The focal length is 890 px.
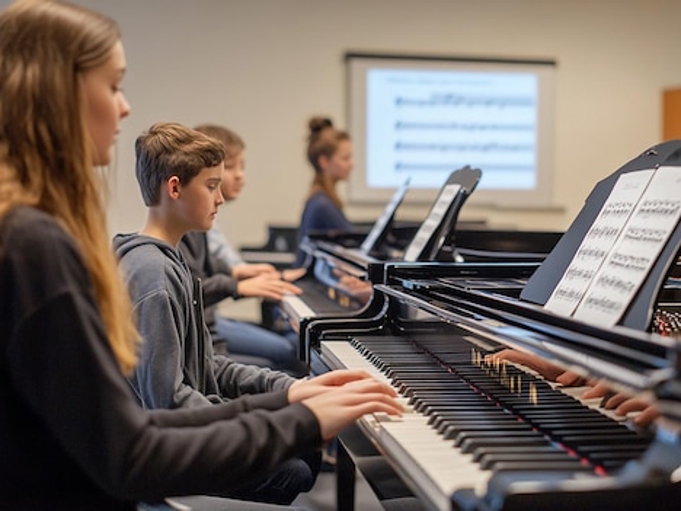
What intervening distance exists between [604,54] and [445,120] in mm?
1385

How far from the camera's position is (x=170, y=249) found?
1.97 m

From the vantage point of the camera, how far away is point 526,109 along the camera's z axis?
6734mm

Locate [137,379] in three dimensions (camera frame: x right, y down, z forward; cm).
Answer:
(-42, 26, 182)

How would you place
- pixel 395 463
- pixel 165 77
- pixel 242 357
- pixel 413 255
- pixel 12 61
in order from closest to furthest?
pixel 12 61 < pixel 395 463 < pixel 413 255 < pixel 242 357 < pixel 165 77

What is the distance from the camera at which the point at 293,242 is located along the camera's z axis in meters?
5.67

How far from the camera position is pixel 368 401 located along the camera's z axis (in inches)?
52.7

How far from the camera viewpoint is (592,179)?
6912mm

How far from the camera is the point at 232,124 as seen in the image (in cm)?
638

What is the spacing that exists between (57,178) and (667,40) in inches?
266

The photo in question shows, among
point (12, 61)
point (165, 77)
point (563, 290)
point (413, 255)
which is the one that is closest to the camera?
point (12, 61)

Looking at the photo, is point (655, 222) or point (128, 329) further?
point (655, 222)

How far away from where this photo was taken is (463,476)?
1190 mm

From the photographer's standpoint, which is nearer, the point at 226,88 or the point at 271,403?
the point at 271,403

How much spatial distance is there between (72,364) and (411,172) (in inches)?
224

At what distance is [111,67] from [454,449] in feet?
2.38

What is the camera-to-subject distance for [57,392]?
1029 millimetres

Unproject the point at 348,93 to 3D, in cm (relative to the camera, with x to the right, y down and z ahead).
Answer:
(6, -118, 649)

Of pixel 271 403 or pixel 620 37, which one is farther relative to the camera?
pixel 620 37

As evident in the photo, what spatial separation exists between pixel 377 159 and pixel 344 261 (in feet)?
10.8

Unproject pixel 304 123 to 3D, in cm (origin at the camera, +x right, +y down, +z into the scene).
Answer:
(-26, -97, 647)

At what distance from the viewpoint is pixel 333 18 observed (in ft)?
21.2

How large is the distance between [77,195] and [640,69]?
656 cm
